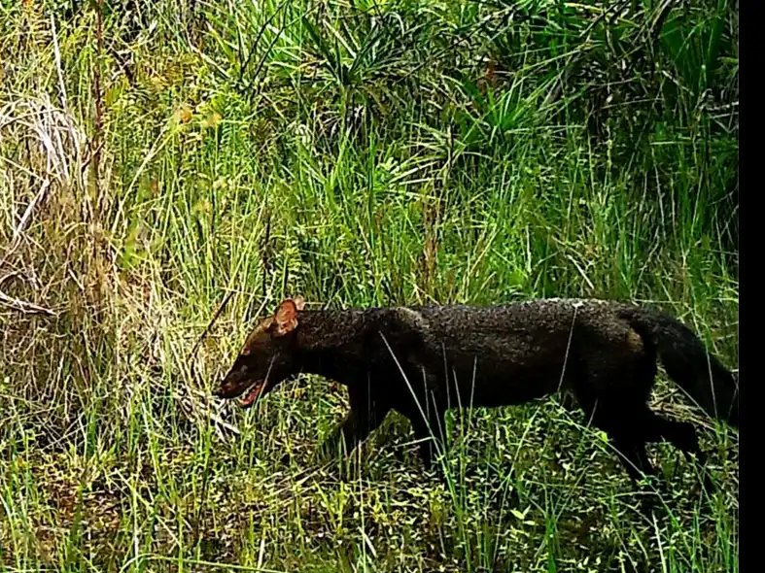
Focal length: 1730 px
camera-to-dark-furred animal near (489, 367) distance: 3.21 m
